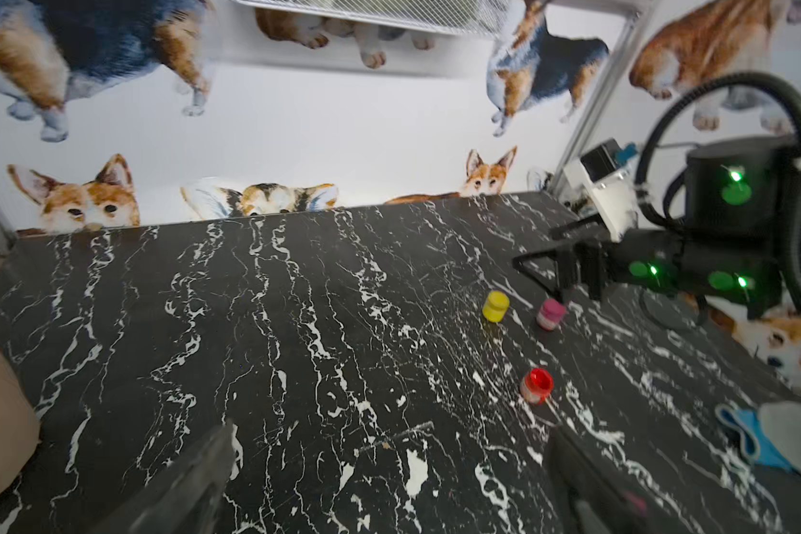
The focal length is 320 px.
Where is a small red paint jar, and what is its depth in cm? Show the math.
Pixel: (537, 384)
Edge pixels: (524, 398), (549, 373)
Size in pixels = sqrt((549 - 524)^2 + (398 - 373)^2) = 35 px
True size: about 4.4 cm
Distance from the camera = focal length * true size / size in pixels = 320 * 4.4 / 35 = 40.2 cm
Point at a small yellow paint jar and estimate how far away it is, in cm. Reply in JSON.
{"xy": [499, 302], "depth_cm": 49.7}
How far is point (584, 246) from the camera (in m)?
0.330
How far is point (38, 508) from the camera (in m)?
0.277
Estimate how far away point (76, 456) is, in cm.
30.6
